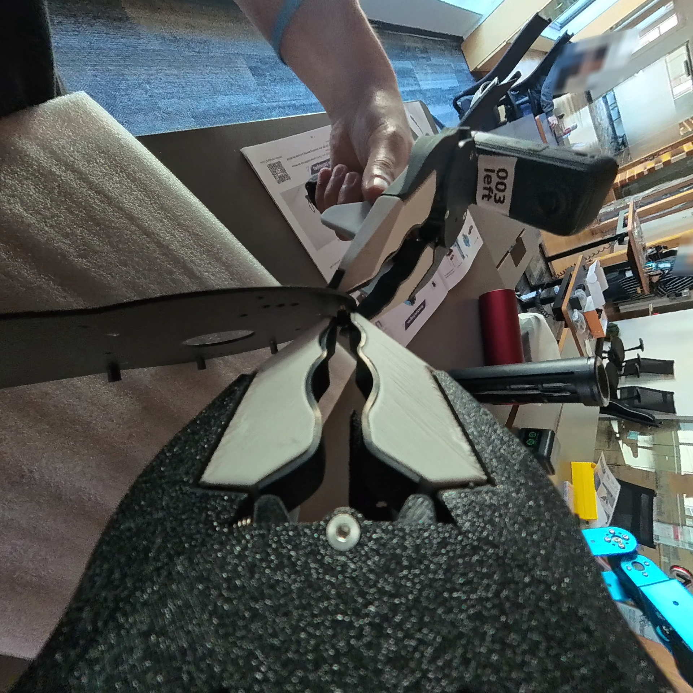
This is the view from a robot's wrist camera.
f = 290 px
The z-distance from the camera to pixel 663,402 is 159 in.
The depth at pixel 538,348 is 22 in.
The depth at pixel 47,363 is 5 in.
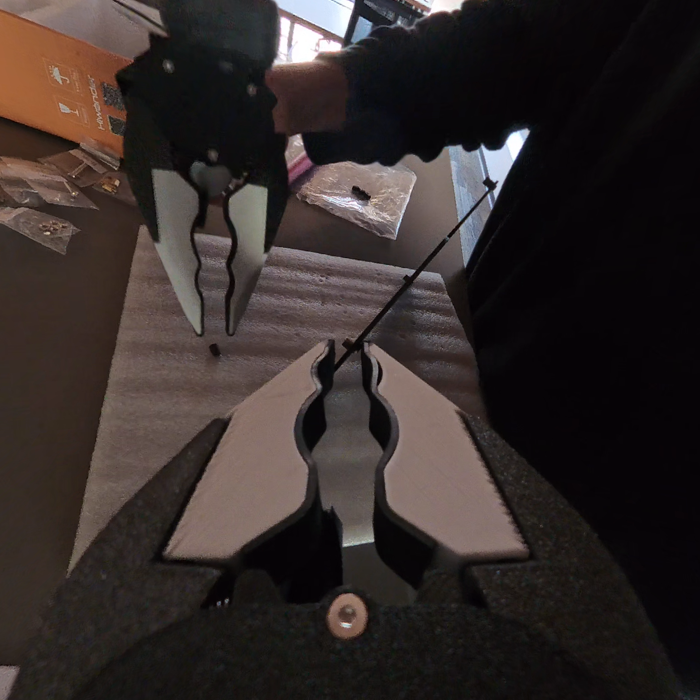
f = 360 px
The z-distance from the camera to pixel 431,315 is 15 in.
The depth at pixel 243,129 is 9 in.
The depth at pixel 68,572 is 7 in.
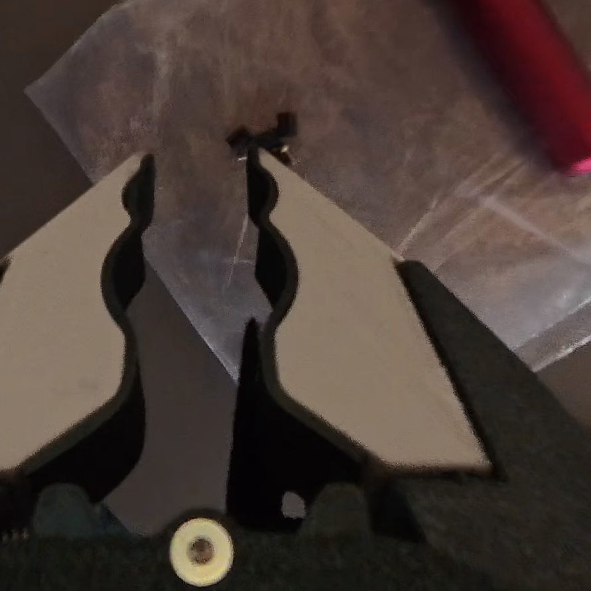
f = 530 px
The z-distance from the camera to pixel 582,422 is 8 in.
The depth at pixel 578,79 is 6 in.
The depth at pixel 369,149 is 7 in.
